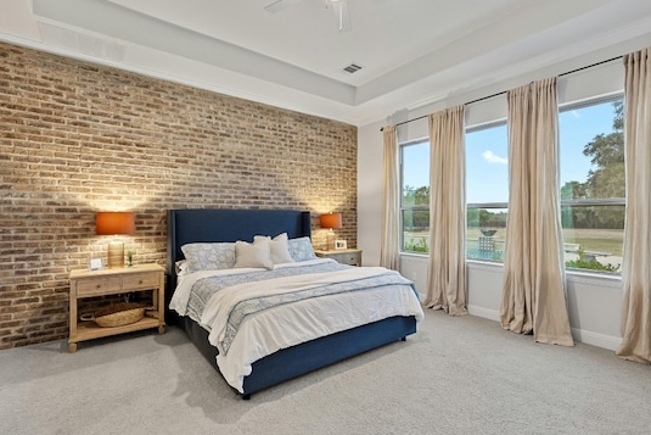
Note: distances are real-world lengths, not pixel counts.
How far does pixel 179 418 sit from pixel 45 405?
39.7 inches

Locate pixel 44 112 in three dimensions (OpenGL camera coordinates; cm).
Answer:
(-295, 110, -351)

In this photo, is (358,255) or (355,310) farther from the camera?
(358,255)

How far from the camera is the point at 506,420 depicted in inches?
84.3

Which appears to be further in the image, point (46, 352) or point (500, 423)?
point (46, 352)

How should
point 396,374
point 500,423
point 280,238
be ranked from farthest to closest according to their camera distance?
point 280,238
point 396,374
point 500,423

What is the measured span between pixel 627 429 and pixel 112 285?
4.40 meters

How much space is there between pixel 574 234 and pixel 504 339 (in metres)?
1.37

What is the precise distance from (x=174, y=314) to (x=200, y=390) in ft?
5.61

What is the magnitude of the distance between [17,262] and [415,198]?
5096mm

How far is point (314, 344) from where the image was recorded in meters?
2.76

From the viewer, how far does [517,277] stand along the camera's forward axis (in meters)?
3.82

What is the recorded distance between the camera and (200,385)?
8.63 feet

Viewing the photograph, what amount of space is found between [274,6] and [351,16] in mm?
1045

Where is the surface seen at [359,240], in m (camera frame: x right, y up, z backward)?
(0.65, -0.44, -6.27)

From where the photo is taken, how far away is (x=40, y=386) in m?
2.59

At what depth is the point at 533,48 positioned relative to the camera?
3.45m

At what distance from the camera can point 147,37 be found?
3481 mm

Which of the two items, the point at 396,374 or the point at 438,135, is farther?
the point at 438,135

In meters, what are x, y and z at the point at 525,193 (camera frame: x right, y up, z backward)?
(2.28, 0.28, -3.75)

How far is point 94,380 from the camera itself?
270 centimetres

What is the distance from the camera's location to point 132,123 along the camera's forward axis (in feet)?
13.2

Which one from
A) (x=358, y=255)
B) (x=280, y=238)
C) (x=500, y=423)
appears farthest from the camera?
(x=358, y=255)
